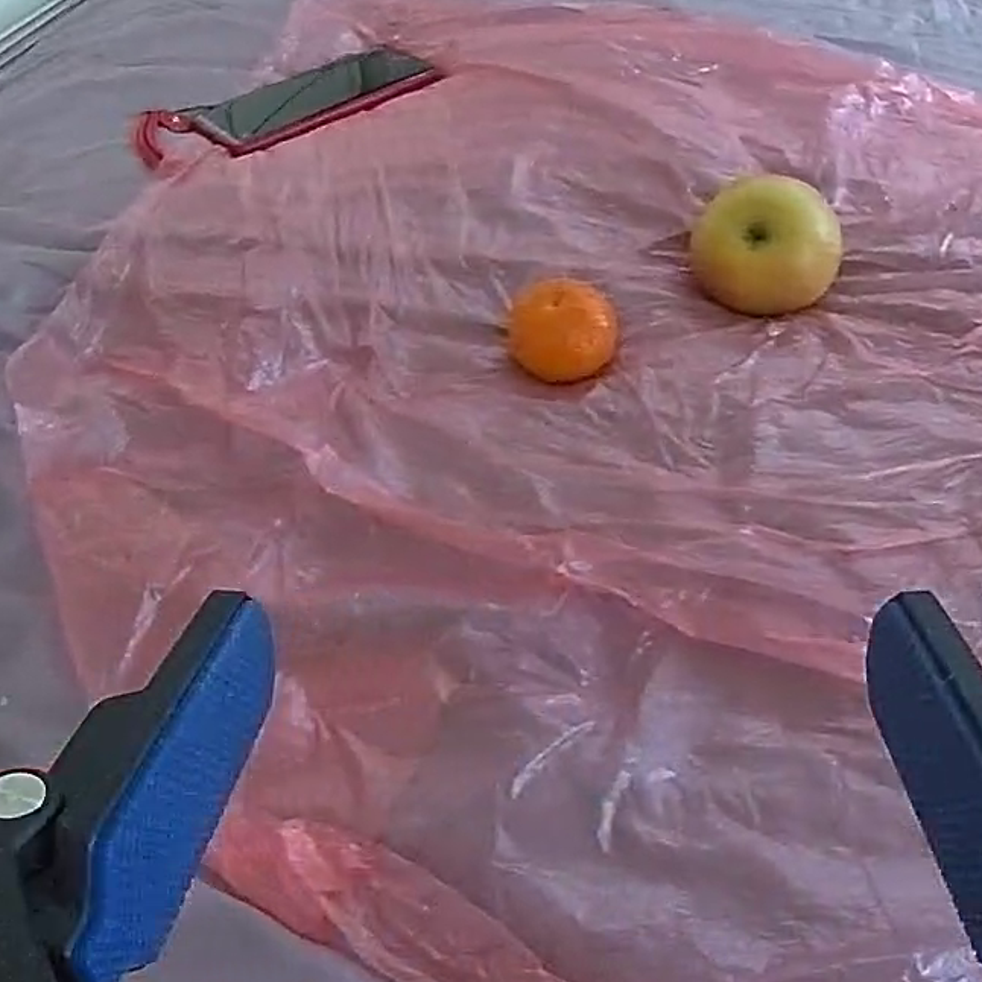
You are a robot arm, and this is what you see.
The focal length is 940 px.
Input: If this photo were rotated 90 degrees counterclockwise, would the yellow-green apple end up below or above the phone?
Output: above
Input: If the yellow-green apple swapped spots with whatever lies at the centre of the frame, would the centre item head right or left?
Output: right
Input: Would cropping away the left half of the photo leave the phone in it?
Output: no
